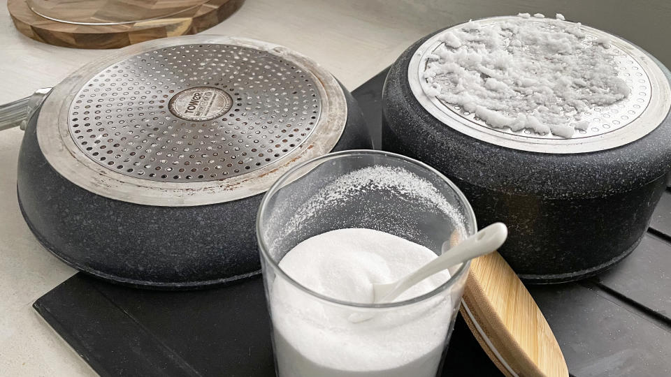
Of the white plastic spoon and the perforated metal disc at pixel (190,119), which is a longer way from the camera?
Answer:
perforated metal disc
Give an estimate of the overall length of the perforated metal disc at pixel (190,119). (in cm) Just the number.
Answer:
21.2
